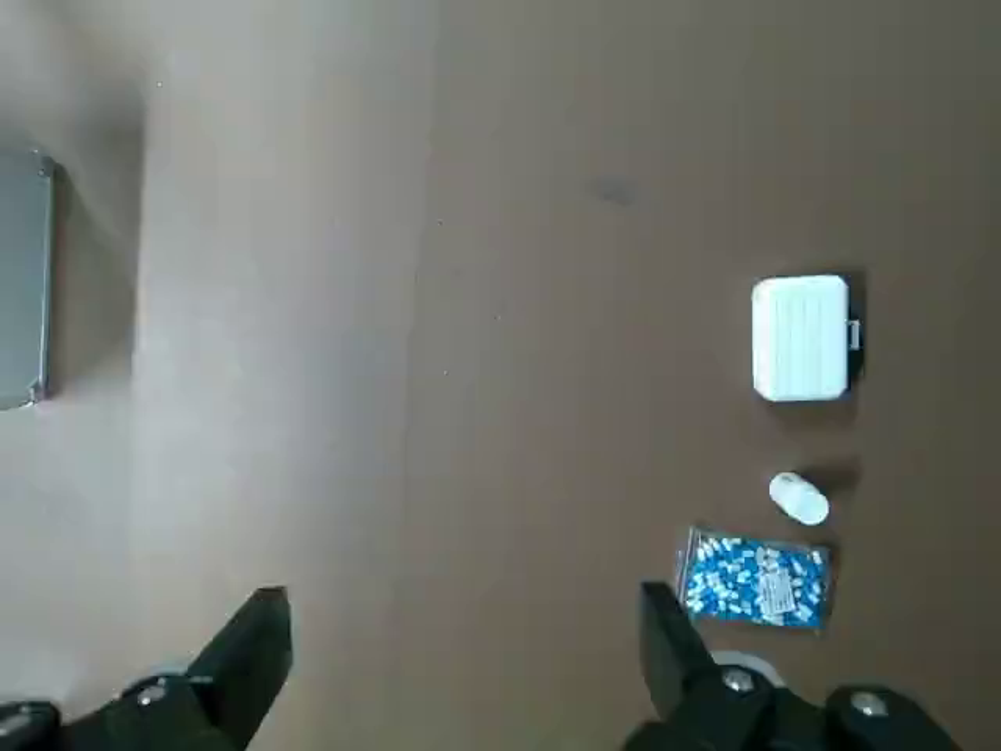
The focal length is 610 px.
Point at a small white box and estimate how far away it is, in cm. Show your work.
Pixel: (804, 335)
Edge pixels: (805, 277), (805, 399)
Span in the image = 399 - 277 = 122 px
Real span ≈ 10.5 cm
Distance = focal length * real span / span in the image = 610 * 10.5 / 122 = 52.5 cm
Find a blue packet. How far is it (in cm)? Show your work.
Pixel: (748, 579)
Edge pixels: (680, 570), (830, 592)
Span in the image = sqrt((830 - 680)^2 + (592 - 570)^2) = 152 px
Real span ≈ 14.3 cm
Distance = focal length * real span / span in the image = 610 * 14.3 / 152 = 57.4 cm
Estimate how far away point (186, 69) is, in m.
0.567
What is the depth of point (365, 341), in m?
0.584
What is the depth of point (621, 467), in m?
0.580
